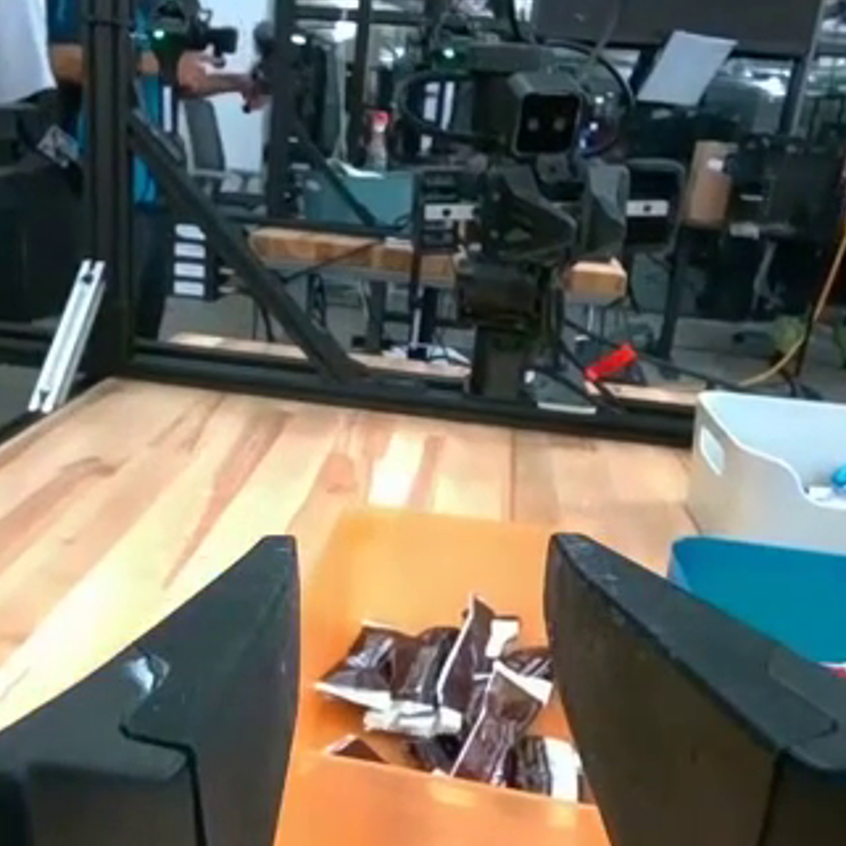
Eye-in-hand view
the orange rectangular plastic bin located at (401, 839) forward offset from the jaw tips along the tool axis	10.7 cm
TCP centering move for the orange rectangular plastic bin	left by 0.0 cm and down by 15.3 cm
